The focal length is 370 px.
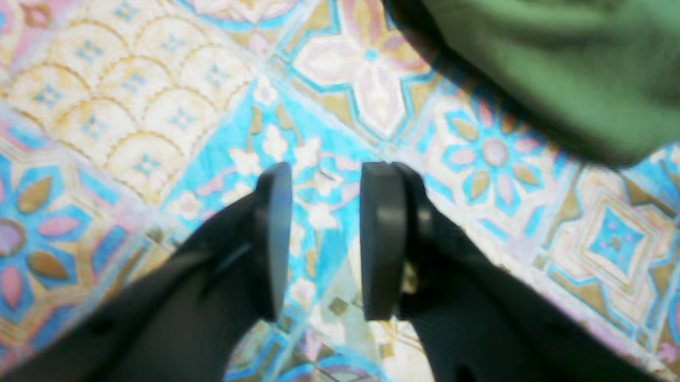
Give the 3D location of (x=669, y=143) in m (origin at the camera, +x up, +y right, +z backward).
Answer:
(0.027, 0.188, -0.212)

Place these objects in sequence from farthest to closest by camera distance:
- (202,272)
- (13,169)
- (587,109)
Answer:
(587,109)
(13,169)
(202,272)

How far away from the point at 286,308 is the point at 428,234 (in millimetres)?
112

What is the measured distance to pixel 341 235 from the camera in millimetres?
189

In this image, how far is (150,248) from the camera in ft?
0.56

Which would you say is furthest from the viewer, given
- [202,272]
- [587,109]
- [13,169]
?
[587,109]

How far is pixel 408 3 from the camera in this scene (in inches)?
8.65

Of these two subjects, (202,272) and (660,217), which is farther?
(660,217)

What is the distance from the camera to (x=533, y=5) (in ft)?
0.61

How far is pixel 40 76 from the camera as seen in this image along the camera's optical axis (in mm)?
178

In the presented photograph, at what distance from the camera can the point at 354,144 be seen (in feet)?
0.65

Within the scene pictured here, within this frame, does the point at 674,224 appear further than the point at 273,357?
Yes

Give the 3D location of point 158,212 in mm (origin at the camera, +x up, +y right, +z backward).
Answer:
(-10, -86, -176)

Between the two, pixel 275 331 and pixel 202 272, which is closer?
pixel 202 272

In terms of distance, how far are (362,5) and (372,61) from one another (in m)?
0.03

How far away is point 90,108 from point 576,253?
26.6 cm

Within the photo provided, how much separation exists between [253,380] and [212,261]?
0.385ft

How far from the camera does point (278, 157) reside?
0.625 ft

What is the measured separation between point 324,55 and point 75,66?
0.12 meters

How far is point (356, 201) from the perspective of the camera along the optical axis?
0.19m

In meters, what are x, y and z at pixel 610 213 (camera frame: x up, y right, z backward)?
(-0.013, 0.158, -0.217)

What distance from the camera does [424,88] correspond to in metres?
0.21

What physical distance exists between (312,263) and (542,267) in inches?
5.05
